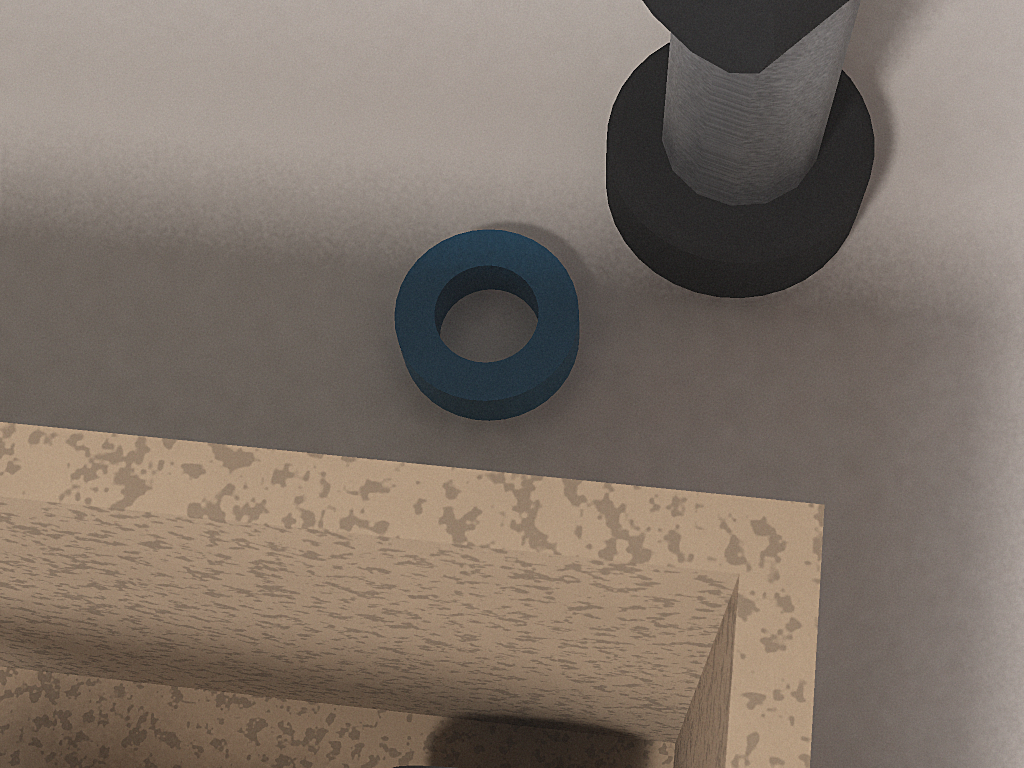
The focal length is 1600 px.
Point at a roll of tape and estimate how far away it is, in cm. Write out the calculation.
Position in the image: (470, 274)
Edge pixels: (466, 232), (512, 416)
Span in pixels = sqrt((512 - 466)**2 + (416 - 232)**2) = 190 px
Physical span ~ 5.9 cm
Distance from the camera = focal length * physical span / span in pixels = 1600 * 5.9 / 190 = 49.7 cm
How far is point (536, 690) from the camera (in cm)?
39.7
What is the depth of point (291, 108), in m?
0.54
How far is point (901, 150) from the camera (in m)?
0.52
